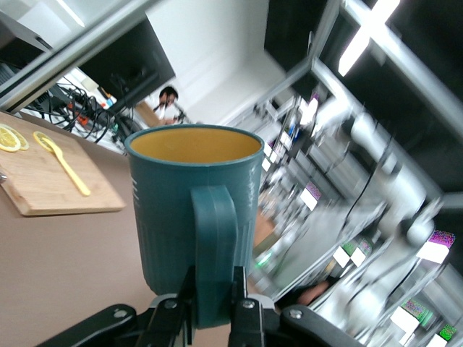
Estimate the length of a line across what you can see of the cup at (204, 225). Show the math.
True size ≈ 6.7 cm
Opposite edges: (137, 225), (254, 225)
Size in pixels = 254 - 137 = 117 px
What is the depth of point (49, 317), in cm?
33.4
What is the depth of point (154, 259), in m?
0.161
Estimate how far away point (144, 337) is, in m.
0.090
